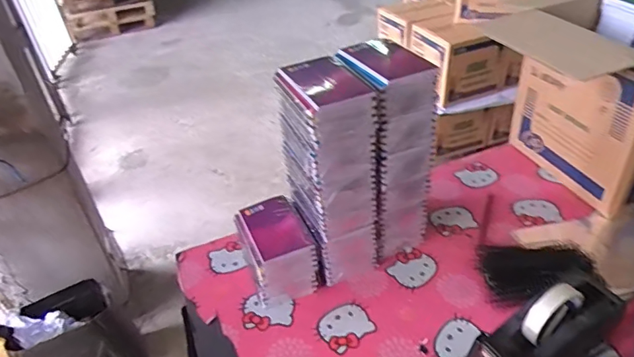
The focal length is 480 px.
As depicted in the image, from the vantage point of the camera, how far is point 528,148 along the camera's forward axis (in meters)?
1.034

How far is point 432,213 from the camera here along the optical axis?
36.23 inches

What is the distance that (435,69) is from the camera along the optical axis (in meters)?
0.644

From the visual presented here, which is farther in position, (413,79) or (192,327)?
(192,327)

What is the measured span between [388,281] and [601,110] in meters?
0.467

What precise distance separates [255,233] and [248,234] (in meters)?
0.017

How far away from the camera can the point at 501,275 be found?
0.764 meters

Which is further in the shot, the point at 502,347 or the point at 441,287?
the point at 441,287

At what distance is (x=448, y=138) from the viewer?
93.96 inches

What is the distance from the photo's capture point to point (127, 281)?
191.4 centimetres

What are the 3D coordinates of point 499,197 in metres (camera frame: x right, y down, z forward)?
(0.358, 0.037, 0.939)

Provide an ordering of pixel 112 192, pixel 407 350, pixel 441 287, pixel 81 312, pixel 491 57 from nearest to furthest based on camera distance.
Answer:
pixel 407 350, pixel 441 287, pixel 81 312, pixel 491 57, pixel 112 192

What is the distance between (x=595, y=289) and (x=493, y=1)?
1.881 m

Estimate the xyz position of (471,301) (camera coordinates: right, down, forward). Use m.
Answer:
(0.240, 0.192, 0.746)

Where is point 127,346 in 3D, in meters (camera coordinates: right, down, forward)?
(-0.612, 0.541, 1.549)

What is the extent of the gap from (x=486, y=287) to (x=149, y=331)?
153.3 cm

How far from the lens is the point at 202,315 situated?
760mm

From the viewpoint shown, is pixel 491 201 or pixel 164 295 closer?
pixel 491 201

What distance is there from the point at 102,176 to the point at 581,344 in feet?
8.630

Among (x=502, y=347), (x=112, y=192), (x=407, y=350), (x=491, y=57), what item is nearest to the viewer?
(x=502, y=347)

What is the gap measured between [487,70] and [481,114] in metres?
0.251

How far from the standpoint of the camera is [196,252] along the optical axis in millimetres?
887

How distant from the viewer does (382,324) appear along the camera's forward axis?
729 mm
